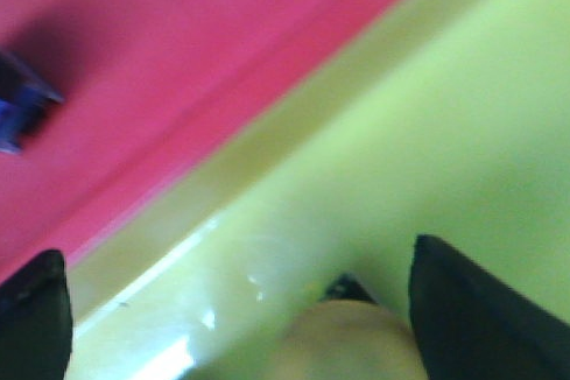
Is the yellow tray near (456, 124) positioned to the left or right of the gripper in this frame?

right

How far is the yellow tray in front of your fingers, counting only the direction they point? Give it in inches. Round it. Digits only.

4

